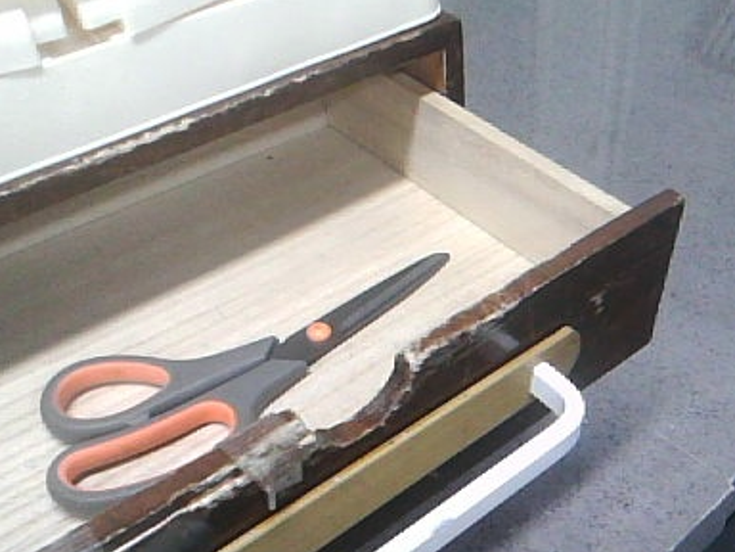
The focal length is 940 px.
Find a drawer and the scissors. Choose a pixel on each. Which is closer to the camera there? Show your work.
Drawer: at (188, 240), depth ≈ 43.8 cm
Scissors: at (226, 388), depth ≈ 36.6 cm
Comparison: 36.6 < 43.8
Answer: scissors
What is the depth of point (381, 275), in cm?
42.4
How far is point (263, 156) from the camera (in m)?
0.48
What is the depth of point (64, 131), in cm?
32.5
